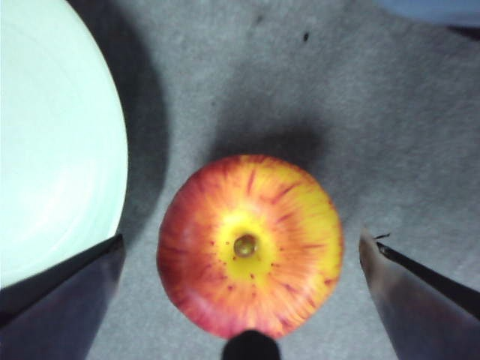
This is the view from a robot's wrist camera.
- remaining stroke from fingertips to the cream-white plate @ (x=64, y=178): 0.052 meters
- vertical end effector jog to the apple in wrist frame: up by 0.011 meters
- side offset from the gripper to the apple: right by 0.002 meters
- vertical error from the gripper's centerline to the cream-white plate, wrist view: up by 0.008 meters
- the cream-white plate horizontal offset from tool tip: left by 0.095 meters
